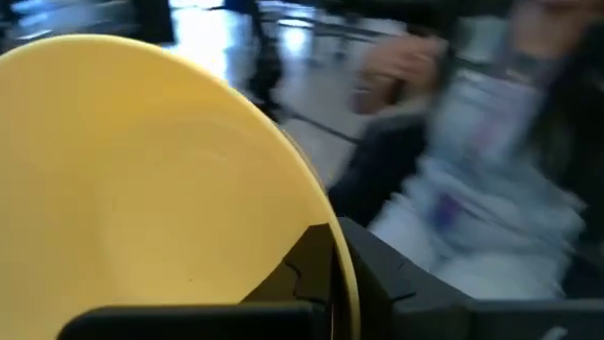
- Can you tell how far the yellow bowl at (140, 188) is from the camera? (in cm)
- About 13.4cm from the camera.
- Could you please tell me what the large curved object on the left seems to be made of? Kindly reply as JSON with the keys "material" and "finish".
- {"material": "plastic", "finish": "smooth"}
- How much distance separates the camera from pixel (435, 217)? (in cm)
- I'd say 66.8cm.
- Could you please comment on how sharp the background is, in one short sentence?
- The background is very blurry, so the person and the room behind lack clear detail.
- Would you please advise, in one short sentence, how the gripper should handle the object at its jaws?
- Please keep a gentle but steady grip on its thin rim so that it doesn't slip or bend.
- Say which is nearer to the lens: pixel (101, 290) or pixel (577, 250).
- Closer: pixel (101, 290)
